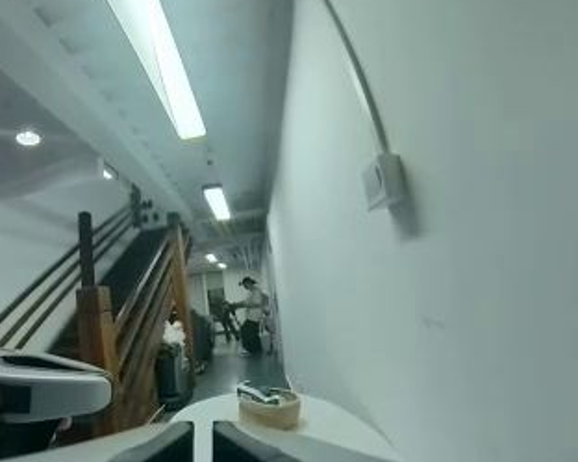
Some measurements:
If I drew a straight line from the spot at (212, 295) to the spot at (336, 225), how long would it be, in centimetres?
~315.4 centimetres
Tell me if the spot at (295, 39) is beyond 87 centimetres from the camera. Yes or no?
Yes
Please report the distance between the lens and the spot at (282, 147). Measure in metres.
~1.950 metres
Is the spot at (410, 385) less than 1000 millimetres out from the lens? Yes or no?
Yes
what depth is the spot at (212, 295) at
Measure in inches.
~147.5 inches
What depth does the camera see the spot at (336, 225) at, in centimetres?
~99.1 centimetres
